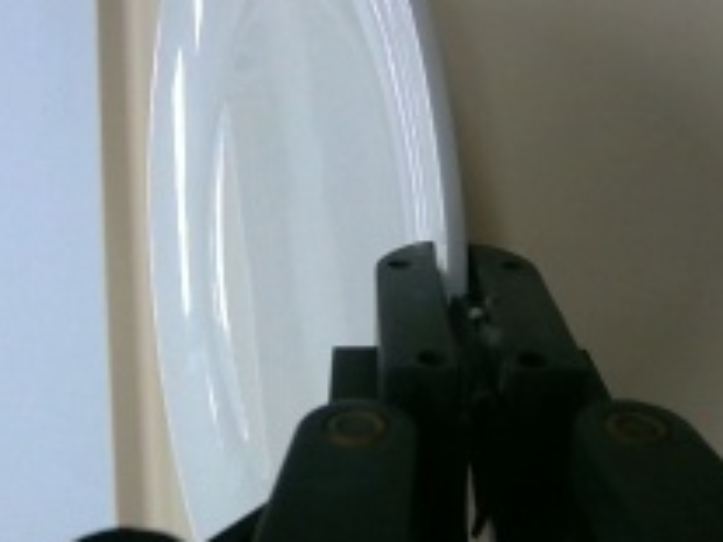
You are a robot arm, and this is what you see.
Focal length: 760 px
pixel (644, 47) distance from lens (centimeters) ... 15.6
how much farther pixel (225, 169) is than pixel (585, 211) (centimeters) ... 7.5
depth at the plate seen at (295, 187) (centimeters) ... 21.6
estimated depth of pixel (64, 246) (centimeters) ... 34.5
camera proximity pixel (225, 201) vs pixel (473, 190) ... pixel (473, 190)
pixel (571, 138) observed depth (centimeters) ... 16.8
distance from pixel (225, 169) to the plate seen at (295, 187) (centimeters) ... 3.6
